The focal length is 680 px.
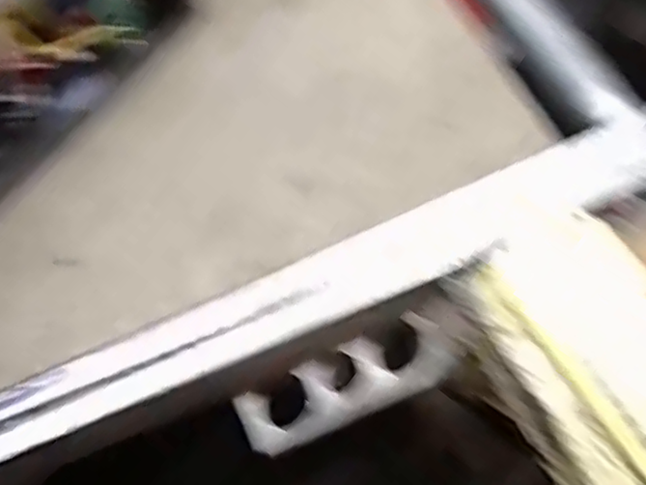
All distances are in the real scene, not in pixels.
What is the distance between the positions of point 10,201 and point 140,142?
104 mm

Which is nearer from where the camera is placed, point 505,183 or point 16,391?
point 16,391

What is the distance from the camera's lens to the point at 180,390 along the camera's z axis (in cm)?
44.4

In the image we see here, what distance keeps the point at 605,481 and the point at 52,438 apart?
330 millimetres

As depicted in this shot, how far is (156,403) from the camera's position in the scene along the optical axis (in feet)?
1.456

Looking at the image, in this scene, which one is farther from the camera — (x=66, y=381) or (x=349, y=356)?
(x=349, y=356)

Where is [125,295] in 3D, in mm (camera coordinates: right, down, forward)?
(-135, 36, 456)

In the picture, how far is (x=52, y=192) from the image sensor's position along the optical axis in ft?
1.588

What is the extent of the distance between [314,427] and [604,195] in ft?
0.843

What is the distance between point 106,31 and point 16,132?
103 mm

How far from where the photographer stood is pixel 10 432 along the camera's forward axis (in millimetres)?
419

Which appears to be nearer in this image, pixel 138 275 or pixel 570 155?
pixel 138 275

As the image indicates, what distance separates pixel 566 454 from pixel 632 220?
166 mm

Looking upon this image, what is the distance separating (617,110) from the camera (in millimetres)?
522

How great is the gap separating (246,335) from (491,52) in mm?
296

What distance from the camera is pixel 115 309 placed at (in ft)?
1.486

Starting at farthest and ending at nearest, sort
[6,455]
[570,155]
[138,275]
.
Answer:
[570,155] → [138,275] → [6,455]

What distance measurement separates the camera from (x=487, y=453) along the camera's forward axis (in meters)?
0.771

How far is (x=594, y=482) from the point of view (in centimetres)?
39.3

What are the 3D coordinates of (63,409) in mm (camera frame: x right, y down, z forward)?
(-166, 107, 425)

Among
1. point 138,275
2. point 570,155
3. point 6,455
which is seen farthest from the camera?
point 570,155

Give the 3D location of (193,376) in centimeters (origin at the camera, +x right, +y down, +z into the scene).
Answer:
(-8.4, 8.7, 43.8)

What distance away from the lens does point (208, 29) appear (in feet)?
1.744
